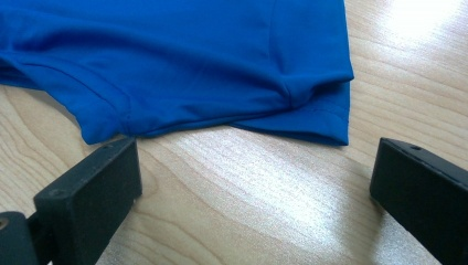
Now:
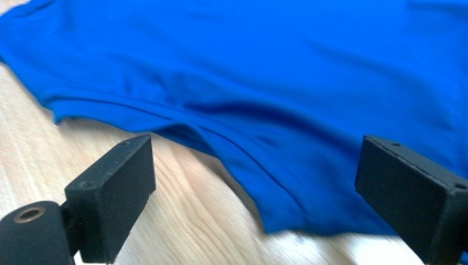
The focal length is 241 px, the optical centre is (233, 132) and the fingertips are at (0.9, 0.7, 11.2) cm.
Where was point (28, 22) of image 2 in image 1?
out of view
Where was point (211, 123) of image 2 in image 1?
[41, 58]
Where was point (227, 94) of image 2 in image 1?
[55, 25]
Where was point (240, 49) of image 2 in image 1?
out of view
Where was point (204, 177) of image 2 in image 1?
[38, 111]
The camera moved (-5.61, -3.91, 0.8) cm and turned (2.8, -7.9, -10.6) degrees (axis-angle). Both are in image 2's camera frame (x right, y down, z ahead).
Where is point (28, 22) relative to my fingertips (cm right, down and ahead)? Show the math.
Match in image 1: out of view, so can't triangulate
Depth ≈ 17.3 cm
Right of the camera = (x − centre x) × depth ÷ focal length = (28 − 233) × 17.3 ÷ 241 = -14.7 cm
Down from the camera = (y − centre y) × depth ÷ focal length = (22 − 132) × 17.3 ÷ 241 = -7.9 cm
From the fingertips = (right, down, depth) − fingertips = (-14.7, -7.9, 17.3) − (0.9, 0.7, 11.2) = (-15.6, -8.6, 6.1) cm
Between the fingers? no
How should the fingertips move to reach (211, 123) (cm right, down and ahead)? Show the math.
Match in image 1: (41, 58)
Lens distortion: small
With the camera's turn undone = (41, 58) rotated by (-2.8, 7.9, 10.6) degrees = (106, 49)
Parallax in x = 106 − 211 = -105 px
Pixels from centre = 106 − 233 = -127 px
Depth = (focal length × move right − pixels from centre × move ahead) ÷ parallax = (241 × (-5.61) − (-127) × 0.8) ÷ (-105) = (-1352.01 − (-101.6)) ÷ (-105) = -1250.41 ÷ (-105) = 11.9 cm
Right of the camera = (x − centre x) × depth ÷ focal length = (211 − 233) × 11.9 ÷ 241 = -1.1 cm
Down from the camera = (y − centre y) × depth ÷ focal length = (123 − 132) × 11.9 ÷ 241 = -0.4 cm
From the fingertips = (right, down, depth) − fingertips = (-1.1, -0.4, 11.9) − (0.9, 0.7, 11.2) = (-2.0, -1.1, 0.7) cm
Between the fingers? maybe
